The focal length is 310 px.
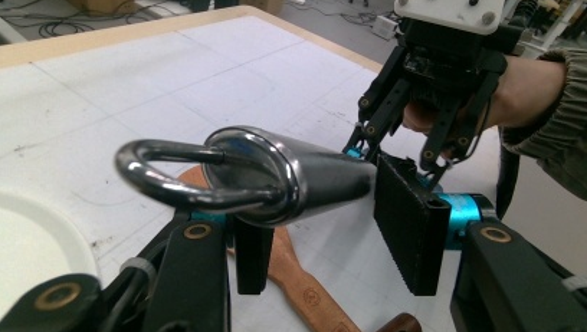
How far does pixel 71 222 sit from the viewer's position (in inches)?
8.59

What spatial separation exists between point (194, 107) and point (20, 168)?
0.163m

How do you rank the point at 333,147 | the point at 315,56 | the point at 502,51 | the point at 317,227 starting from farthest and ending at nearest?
the point at 315,56
the point at 333,147
the point at 317,227
the point at 502,51

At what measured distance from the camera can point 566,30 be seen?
4184mm

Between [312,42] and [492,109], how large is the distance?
46.5 cm

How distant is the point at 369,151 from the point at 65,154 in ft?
0.810

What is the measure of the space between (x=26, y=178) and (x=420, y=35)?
0.294 m

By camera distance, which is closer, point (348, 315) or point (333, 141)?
point (348, 315)

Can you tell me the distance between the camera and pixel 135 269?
0.066m

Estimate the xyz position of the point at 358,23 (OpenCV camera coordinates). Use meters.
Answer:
(0.651, -1.417, 3.081)

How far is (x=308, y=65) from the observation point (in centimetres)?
50.4

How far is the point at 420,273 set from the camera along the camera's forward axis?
8.0cm

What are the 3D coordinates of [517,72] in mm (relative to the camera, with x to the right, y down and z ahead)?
(165, -69, 227)

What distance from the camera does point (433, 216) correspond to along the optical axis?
0.246ft

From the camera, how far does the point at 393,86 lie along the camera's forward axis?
22.6cm

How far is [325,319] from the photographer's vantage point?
0.199 m

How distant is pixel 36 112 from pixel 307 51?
1.317 feet

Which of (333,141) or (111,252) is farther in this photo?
(333,141)

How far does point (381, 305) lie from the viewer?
226 millimetres

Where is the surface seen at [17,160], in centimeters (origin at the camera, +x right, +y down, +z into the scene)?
(-21.7, -0.5, 24.5)

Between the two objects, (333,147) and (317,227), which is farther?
(333,147)

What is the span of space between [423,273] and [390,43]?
10.266 feet

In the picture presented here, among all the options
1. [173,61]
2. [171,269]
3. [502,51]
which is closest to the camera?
[171,269]
